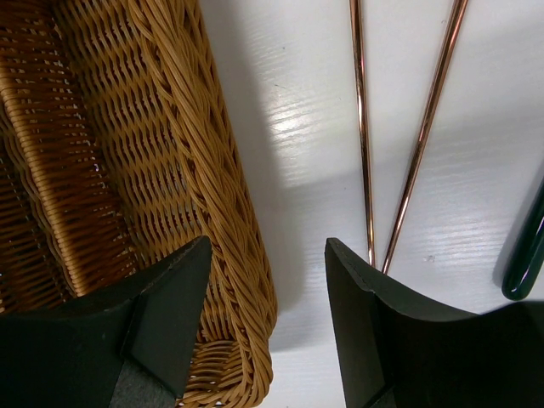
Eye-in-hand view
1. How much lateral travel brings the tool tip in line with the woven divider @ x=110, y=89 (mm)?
Left by 105 millimetres
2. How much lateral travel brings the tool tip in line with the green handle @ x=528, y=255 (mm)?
Right by 145 millimetres
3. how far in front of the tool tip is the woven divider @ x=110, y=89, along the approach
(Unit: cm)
11 centimetres
